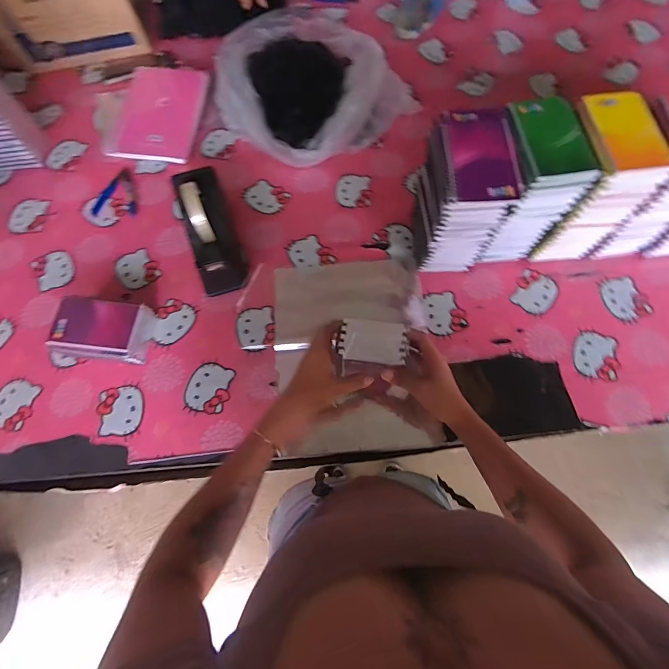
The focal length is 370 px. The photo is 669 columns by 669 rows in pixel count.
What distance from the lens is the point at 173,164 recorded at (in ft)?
2.492

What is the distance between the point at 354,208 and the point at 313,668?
67.2cm

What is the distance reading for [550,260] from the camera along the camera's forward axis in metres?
0.670

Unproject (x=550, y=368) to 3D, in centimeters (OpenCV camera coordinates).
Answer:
(35.5, 5.5, 60.4)

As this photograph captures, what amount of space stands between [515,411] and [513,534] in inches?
13.42

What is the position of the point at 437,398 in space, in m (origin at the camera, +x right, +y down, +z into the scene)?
(0.140, 0.087, 0.503)

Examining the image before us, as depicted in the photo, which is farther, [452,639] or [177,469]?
[177,469]

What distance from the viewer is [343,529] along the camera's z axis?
29.8 centimetres

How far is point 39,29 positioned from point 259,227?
655mm

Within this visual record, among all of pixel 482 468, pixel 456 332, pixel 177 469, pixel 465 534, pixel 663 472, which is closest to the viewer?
pixel 465 534

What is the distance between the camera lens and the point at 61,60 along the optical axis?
0.862 meters

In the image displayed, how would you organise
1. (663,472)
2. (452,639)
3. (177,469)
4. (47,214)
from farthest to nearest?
1. (663,472)
2. (47,214)
3. (177,469)
4. (452,639)

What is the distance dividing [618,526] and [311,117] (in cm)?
181.9

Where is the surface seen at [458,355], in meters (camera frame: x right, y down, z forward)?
(0.209, 0.036, 0.621)

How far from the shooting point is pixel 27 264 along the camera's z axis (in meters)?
0.689

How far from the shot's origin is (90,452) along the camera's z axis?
1.881 ft

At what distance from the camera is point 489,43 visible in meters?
0.885

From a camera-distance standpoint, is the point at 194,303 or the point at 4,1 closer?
the point at 194,303

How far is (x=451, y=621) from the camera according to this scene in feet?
0.734

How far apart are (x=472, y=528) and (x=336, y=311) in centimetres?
42.4

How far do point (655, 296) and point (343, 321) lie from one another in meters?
0.577

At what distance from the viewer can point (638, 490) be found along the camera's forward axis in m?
1.464

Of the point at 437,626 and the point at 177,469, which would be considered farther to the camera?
the point at 177,469
